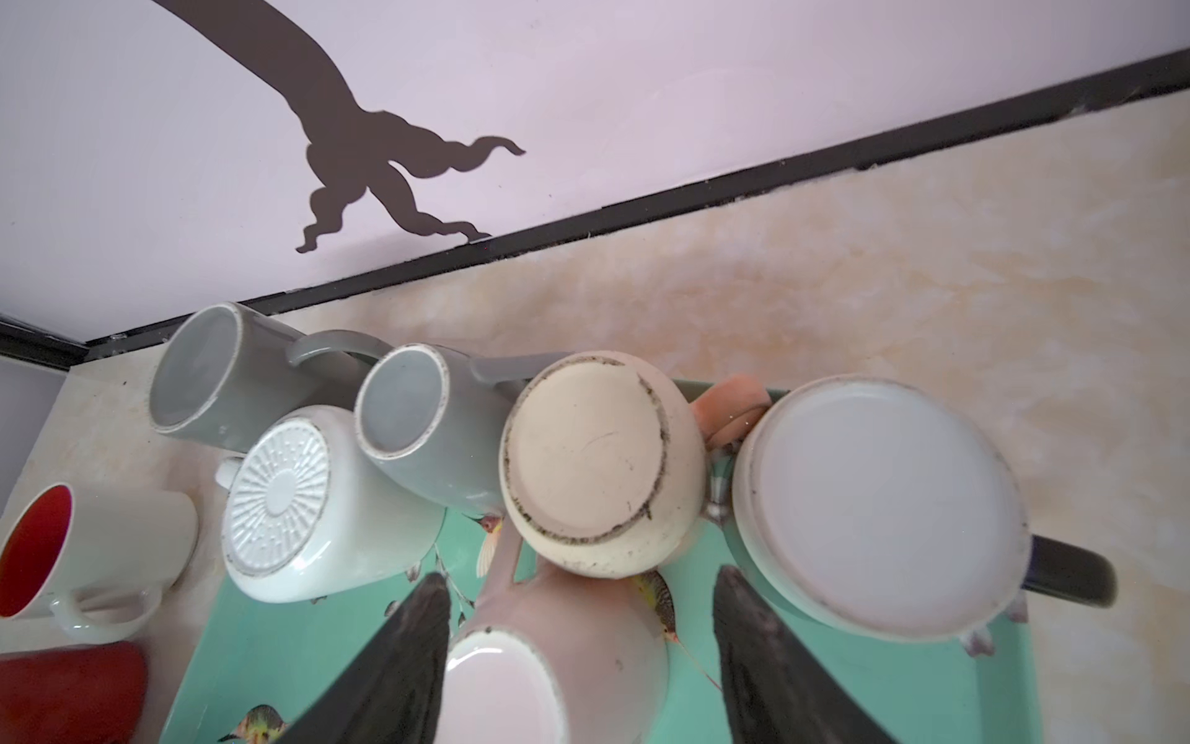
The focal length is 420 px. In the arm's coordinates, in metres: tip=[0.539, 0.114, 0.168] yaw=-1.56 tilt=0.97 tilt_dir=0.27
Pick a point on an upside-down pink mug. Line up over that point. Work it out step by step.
Upside-down pink mug: at (580, 637)
Spot straight below the gripper: (677, 589)
Gap right in the picture ≈ -0.025 m
Gap up in the picture ≈ -0.015 m
Picture right, in the arm's axes = (cos(yaw), sin(yaw)) = (cos(-1.56), sin(-1.56)) = (0.011, -1.000)
Picture up, in the arm's axes = (-sin(yaw), cos(yaw)) = (1.000, 0.011)
Move = gap right × picture right + gap up × picture up = -0.025 × (0.011, -1.000) + (-0.015) × (1.000, 0.011) = (-0.015, 0.025) m
Target = tip + move = (0.539, 0.114) + (-0.015, 0.025) = (0.524, 0.139) m
Distance to move = √((-0.015)² + 0.025²) = 0.029 m
Lined up to begin with (within 0.02 m)? 0.029 ≥ 0.02, so no
